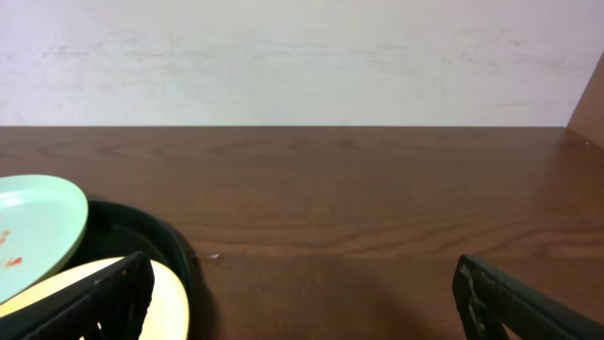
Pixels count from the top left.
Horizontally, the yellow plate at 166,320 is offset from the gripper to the left.
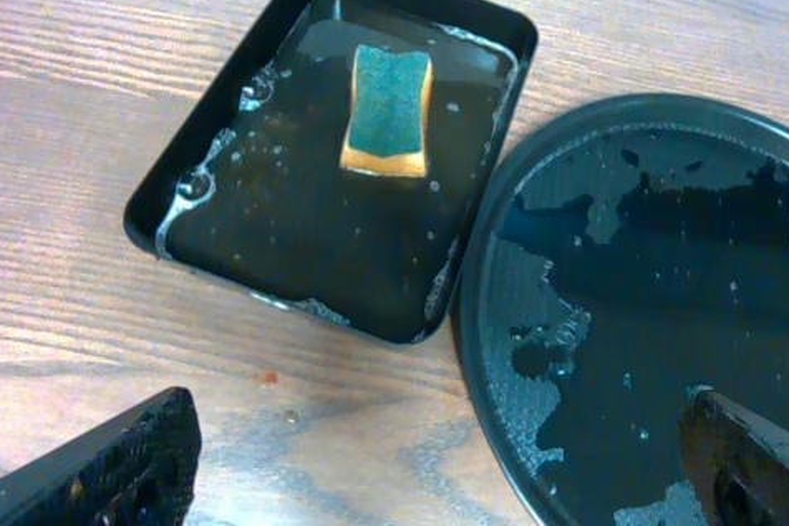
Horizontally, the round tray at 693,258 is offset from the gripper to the right.
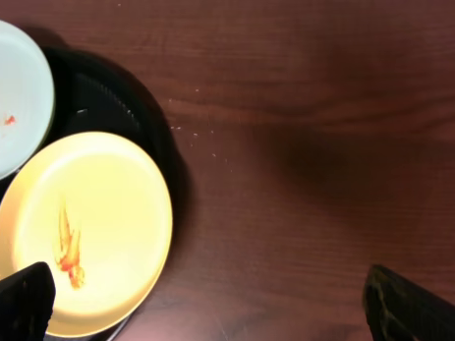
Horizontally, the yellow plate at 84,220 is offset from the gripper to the left.
